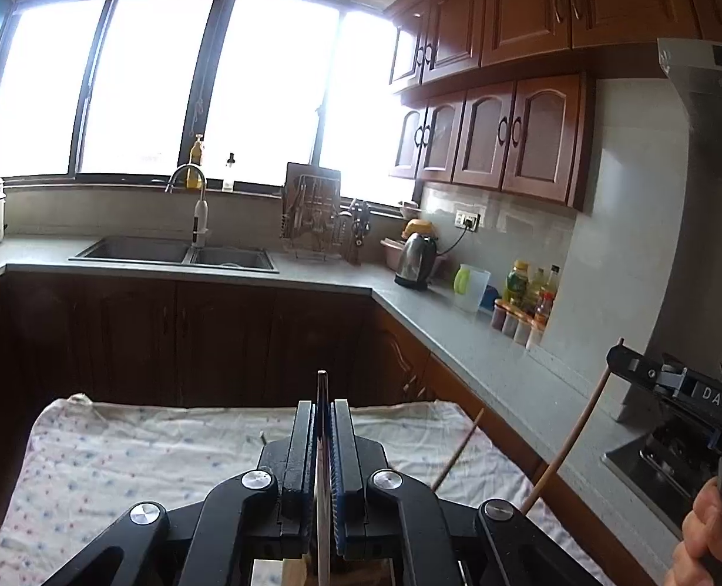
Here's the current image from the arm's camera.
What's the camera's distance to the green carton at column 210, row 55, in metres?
not visible

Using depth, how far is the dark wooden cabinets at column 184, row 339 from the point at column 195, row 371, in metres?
0.14

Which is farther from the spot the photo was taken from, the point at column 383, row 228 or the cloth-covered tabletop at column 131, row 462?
point at column 383, row 228

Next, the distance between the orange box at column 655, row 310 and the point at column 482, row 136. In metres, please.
can't see any orange box

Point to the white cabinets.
not in the image

